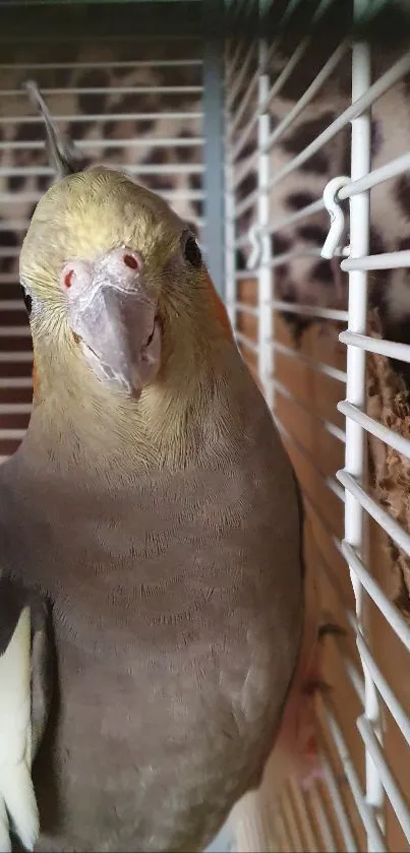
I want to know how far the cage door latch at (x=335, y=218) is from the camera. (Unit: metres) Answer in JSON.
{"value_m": 0.270}
